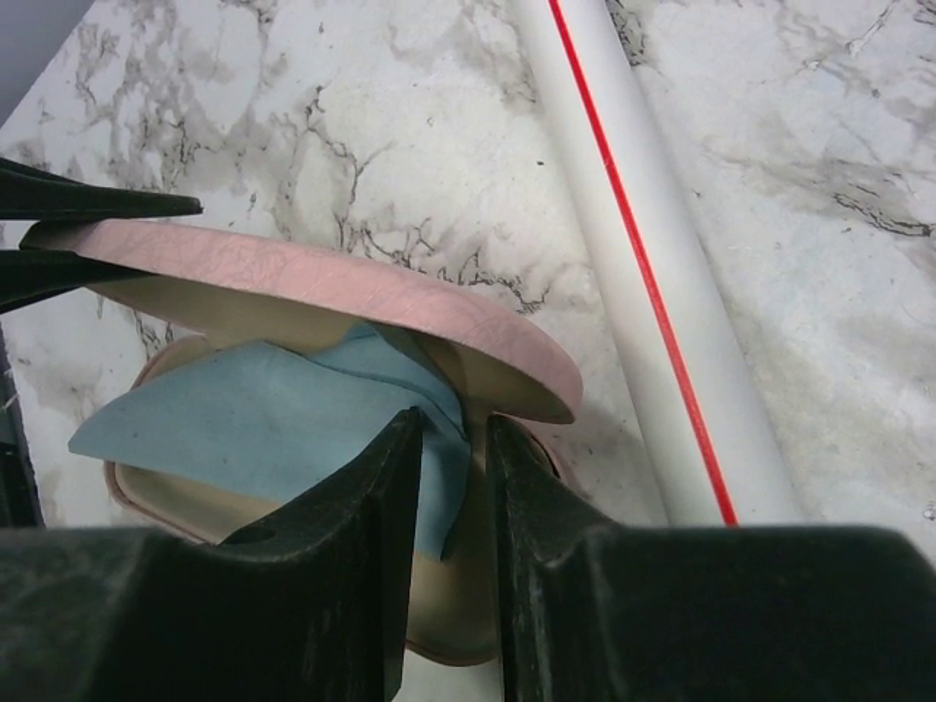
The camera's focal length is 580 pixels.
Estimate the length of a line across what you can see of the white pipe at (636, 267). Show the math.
True span ≈ 2.3 cm
Edge pixels: (599, 281), (699, 244)
Span in the image = √((699 - 599)² + (281 - 244)²) = 107 px
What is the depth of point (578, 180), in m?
0.142
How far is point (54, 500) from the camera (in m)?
0.253
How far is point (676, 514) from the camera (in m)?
0.116
